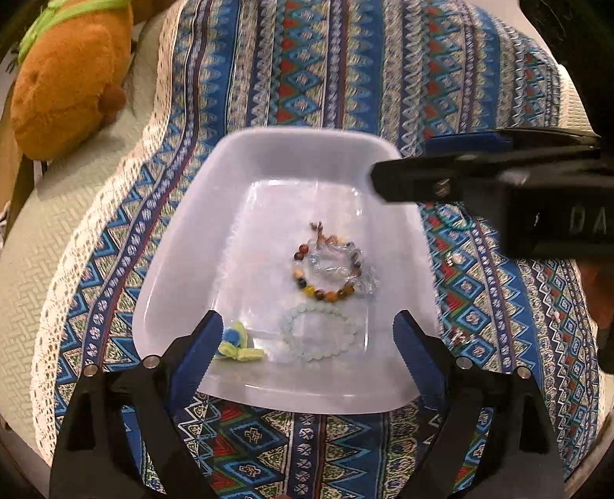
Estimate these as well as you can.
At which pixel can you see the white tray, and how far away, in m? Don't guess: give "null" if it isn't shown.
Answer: (182,267), 0.179m
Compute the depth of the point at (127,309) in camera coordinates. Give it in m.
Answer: 0.168m
